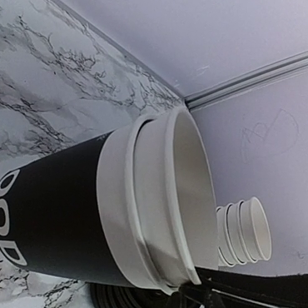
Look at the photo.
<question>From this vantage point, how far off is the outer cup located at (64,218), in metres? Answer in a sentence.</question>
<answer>From where the picture was taken, the outer cup located at (64,218) is about 0.113 metres away.</answer>
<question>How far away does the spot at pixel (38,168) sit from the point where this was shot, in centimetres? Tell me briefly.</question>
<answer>The spot at pixel (38,168) sits 13.6 centimetres from the camera.</answer>
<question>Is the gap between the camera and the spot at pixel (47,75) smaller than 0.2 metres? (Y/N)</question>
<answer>N</answer>
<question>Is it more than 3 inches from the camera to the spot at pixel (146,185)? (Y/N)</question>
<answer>Y</answer>
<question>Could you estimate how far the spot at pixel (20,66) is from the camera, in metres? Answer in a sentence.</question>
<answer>Seen from the camera, the spot at pixel (20,66) lies at a depth of 0.300 metres.</answer>
